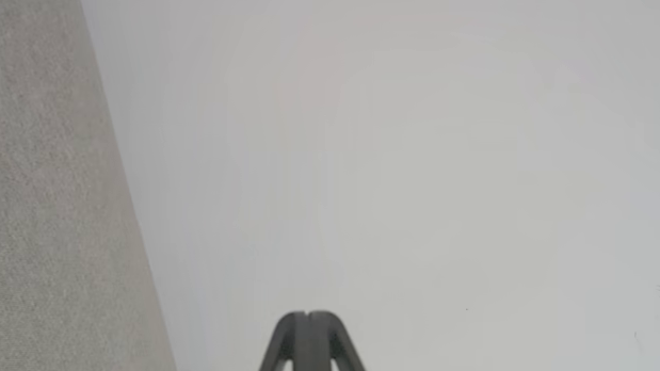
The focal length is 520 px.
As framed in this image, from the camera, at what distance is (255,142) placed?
574 mm

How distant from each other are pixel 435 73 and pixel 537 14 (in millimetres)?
105

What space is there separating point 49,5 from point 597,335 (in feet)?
2.378

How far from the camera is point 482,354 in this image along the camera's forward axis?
2.360 ft

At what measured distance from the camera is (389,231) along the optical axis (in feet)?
2.055

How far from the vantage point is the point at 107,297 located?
0.334 m

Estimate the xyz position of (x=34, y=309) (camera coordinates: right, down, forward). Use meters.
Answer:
(-0.146, 0.061, 0.243)

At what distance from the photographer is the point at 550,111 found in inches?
21.84

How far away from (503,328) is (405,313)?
0.138m

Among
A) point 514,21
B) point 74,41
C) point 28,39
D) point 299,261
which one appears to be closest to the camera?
point 28,39

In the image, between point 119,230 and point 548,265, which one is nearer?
point 119,230

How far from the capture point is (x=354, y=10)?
0.516m

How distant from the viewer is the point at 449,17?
519 mm

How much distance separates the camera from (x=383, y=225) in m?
0.622

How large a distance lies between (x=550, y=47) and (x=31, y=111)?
45.7cm

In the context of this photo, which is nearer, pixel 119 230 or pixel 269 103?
pixel 119 230

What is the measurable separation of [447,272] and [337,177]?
19.3 centimetres

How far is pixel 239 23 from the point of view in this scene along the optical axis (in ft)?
1.716

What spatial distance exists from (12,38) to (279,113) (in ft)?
1.059

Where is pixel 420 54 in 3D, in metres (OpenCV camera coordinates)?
(0.087, -0.127, 0.534)

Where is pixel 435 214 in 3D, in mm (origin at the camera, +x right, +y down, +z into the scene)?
(122, 36, 616)

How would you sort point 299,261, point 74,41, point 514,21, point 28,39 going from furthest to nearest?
1. point 299,261
2. point 514,21
3. point 74,41
4. point 28,39

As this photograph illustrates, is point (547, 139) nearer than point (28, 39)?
No
